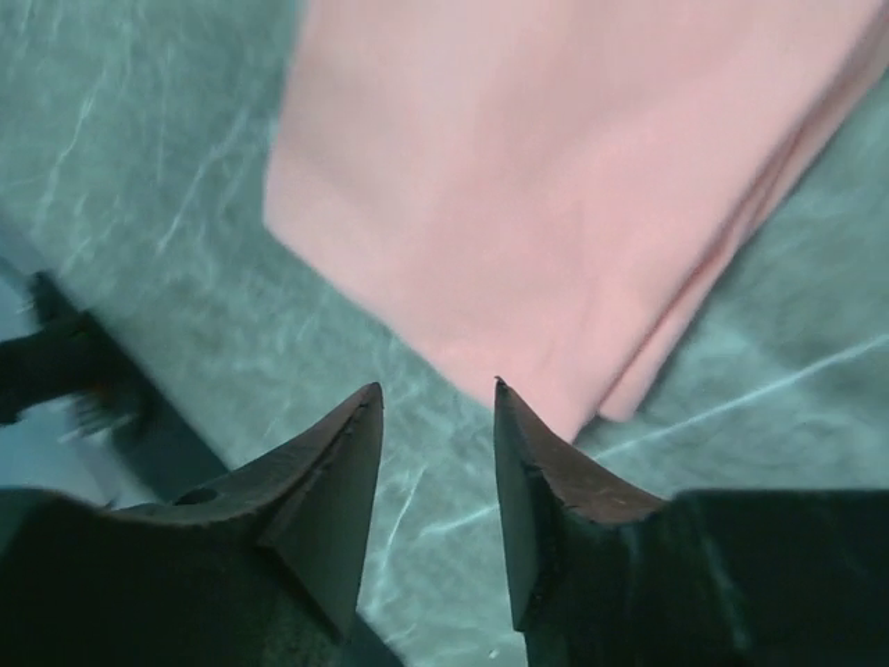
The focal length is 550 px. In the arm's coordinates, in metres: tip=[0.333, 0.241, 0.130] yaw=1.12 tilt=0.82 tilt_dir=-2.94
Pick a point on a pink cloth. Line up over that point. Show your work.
Pink cloth: pixel (529, 179)
Spot straight below the gripper: (580, 320)
Error right in the picture ≈ -0.026 m
Error up in the picture ≈ 0.058 m
Picture right, in the arm's axes = (cos(yaw), sin(yaw)) = (cos(1.12), sin(1.12)) = (0.436, 0.900)
Picture up, in the arm's axes = (-sin(yaw), cos(yaw)) = (-0.900, 0.436)
Move = error right × picture right + error up × picture up = -0.026 × (0.436, 0.900) + 0.058 × (-0.900, 0.436) = (-0.064, 0.002) m
Goal = tip + move = (0.333, 0.241) + (-0.064, 0.002) = (0.269, 0.243) m
Length of the move = √((-0.064)² + 0.002²) = 0.064 m
Lined up before moving (within 0.02 m)? 0.064 ≥ 0.02, so no
